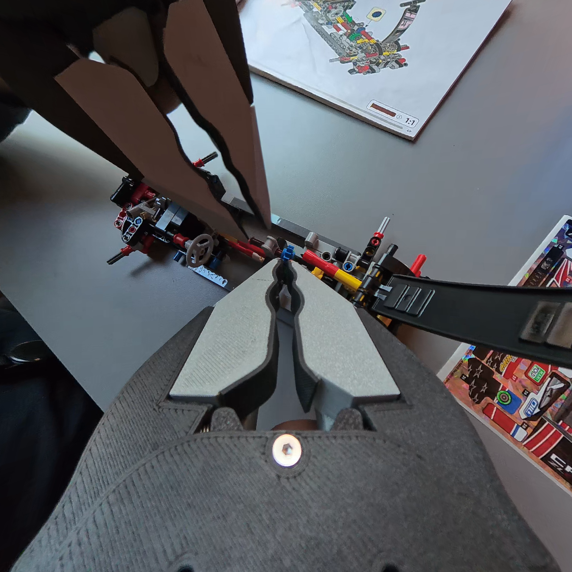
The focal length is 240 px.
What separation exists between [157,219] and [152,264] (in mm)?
43

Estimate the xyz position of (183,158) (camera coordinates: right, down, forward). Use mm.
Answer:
(-49, -61, 115)

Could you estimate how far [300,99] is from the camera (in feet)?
0.753

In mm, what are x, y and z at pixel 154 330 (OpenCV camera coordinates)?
(-105, 35, 192)

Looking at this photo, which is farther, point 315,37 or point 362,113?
point 315,37

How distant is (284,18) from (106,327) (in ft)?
1.143

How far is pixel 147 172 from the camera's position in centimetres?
11.0

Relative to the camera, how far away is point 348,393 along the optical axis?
0.213 feet

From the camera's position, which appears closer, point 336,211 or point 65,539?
point 65,539

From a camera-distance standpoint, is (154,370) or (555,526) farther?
(555,526)

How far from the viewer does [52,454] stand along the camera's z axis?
187 millimetres

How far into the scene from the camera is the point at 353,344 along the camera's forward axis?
80 millimetres

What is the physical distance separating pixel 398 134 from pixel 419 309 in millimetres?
175

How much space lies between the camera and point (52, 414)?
197 mm

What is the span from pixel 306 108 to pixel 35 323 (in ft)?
1.010

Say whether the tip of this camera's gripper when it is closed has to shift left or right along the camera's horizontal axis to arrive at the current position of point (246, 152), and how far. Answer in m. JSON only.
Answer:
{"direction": "left", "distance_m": 0.020}

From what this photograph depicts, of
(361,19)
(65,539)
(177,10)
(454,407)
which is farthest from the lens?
(361,19)

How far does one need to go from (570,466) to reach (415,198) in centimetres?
19.2

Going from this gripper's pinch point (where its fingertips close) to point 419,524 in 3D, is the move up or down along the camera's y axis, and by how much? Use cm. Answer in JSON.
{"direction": "down", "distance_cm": 5.4}

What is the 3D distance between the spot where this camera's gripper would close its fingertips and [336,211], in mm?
76

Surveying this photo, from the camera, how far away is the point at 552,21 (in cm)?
21.2

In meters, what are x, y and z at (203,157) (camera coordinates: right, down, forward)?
(-0.077, -0.121, 0.226)

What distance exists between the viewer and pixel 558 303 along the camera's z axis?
68 millimetres

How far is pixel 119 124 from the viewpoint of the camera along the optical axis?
0.100 meters

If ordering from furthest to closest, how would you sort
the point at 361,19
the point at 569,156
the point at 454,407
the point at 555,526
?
the point at 361,19, the point at 569,156, the point at 555,526, the point at 454,407

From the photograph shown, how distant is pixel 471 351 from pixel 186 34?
8.94 inches

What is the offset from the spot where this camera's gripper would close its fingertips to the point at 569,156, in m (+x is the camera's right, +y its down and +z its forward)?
(0.216, -0.085, 0.030)
